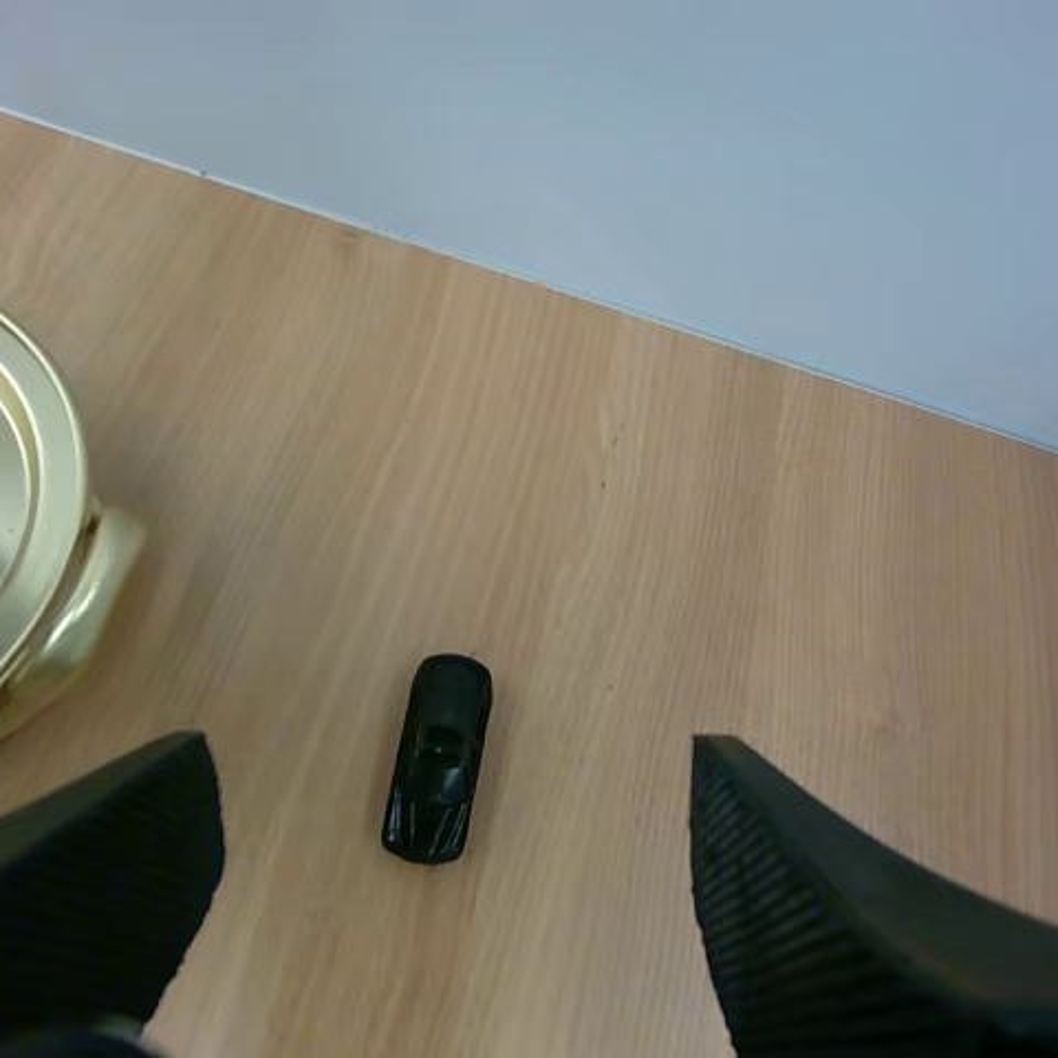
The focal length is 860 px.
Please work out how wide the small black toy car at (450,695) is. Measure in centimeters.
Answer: 2.7 centimeters.
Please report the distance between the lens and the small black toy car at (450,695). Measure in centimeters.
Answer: 29.1 centimeters.
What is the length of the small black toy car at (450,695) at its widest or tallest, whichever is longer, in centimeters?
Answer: 6.9 centimeters.
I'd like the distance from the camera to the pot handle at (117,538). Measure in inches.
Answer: 8.6 inches.
